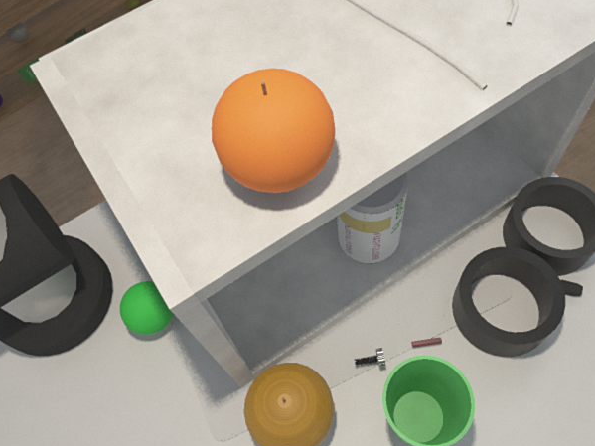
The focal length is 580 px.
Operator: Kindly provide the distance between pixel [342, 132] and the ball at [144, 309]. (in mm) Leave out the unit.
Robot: 289
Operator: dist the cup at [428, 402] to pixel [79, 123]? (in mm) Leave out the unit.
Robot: 401
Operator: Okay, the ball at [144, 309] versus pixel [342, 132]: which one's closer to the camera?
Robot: pixel [342, 132]
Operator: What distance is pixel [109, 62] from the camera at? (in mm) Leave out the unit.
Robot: 461
